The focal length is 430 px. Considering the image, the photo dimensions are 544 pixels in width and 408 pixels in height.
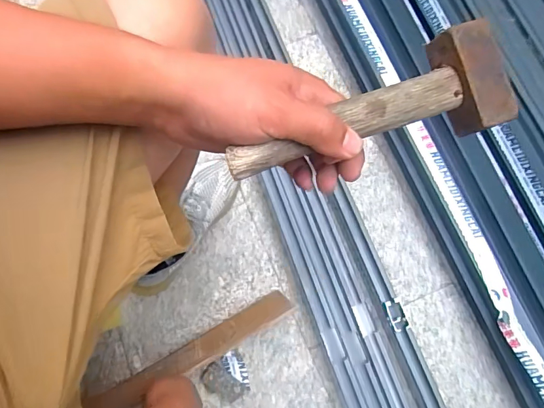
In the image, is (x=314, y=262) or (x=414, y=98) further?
(x=314, y=262)

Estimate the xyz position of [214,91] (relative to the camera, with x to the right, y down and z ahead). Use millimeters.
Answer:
(-36, -70, 265)

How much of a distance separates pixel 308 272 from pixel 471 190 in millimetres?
329

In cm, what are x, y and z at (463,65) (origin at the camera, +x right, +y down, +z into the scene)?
(14.2, -10.2, 31.7)

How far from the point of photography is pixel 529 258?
0.750 m

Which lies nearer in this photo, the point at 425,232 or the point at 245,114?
the point at 245,114

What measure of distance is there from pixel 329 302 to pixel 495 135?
434mm

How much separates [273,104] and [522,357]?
0.670m

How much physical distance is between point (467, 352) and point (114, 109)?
2.475ft

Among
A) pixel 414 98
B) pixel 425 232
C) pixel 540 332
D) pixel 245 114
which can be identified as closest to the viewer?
pixel 245 114

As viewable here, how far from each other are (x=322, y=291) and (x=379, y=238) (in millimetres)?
165

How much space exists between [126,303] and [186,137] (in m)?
0.564

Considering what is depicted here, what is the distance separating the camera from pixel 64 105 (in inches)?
11.16

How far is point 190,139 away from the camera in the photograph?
30.0cm

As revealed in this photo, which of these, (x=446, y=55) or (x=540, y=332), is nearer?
(x=446, y=55)

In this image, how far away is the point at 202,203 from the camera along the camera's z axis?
0.754 meters

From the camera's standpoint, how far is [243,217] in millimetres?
826

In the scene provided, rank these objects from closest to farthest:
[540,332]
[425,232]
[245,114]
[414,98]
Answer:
[245,114] → [414,98] → [540,332] → [425,232]

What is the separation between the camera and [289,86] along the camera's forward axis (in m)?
0.282

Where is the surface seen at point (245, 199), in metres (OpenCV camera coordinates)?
(-0.053, -0.009, 0.835)

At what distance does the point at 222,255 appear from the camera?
0.806 m

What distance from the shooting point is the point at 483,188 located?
772 millimetres

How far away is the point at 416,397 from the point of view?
29.46 inches
